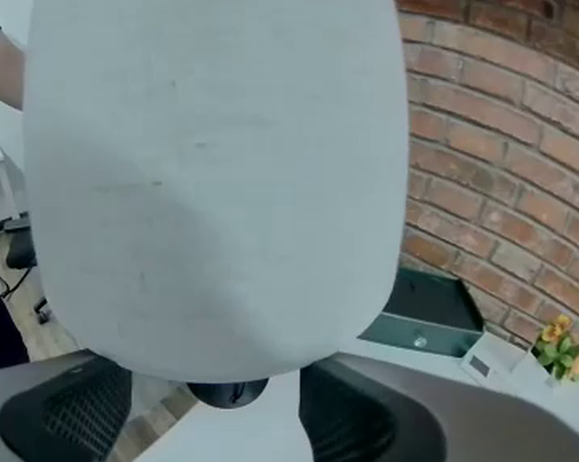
Find the real distance, not the image one, between the surface at [16, 180] and the surface at [313, 424].
[A] 72.2 cm
[B] 426.8 cm
[C] 130.6 cm
[D] 236.1 cm
[D] 236.1 cm
Find the real distance, not the image one, between the surface at [424, 156] and the surface at [324, 329].
[A] 22.3 cm
[B] 34.0 cm
[C] 51.9 cm
[D] 14.6 cm
[C] 51.9 cm
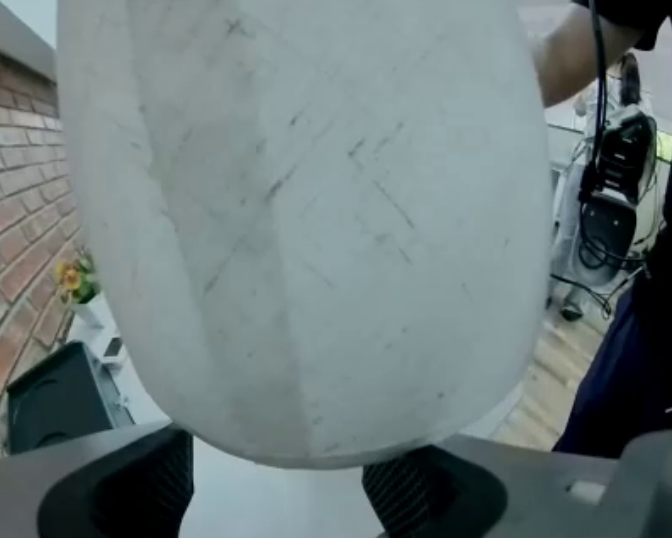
Find the real distance, not the image one, between the surface at [78, 245] and the surface at [63, 275].
[A] 20.2 cm
[B] 42.1 cm
[C] 87.6 cm
[B] 42.1 cm
Find the real distance, not the image one, between the surface at [153, 460] and the surface at [114, 357].
[A] 39.5 cm
[B] 19.2 cm
[A] 39.5 cm
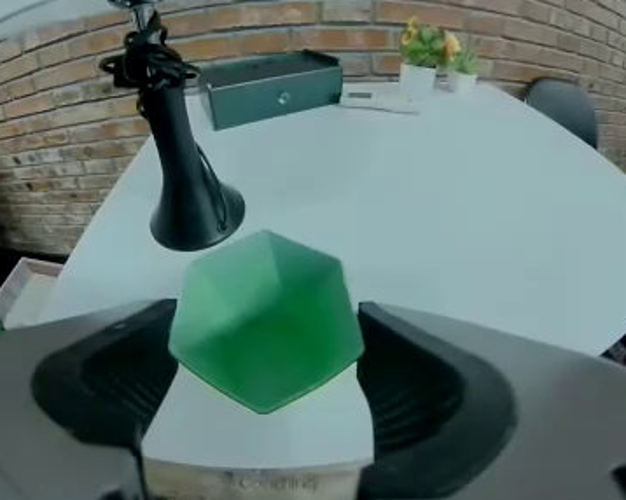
Find the real distance, not the image one, between the surface at [472, 83] and the surface at [439, 144].
[A] 29.6 cm
[B] 57.8 cm
[C] 15.1 cm
[D] 7.7 cm
[A] 29.6 cm
Find the real distance, not the image one, between the surface at [153, 378] and the surface at [76, 180].
[A] 96.0 cm
[B] 193.1 cm
[A] 96.0 cm
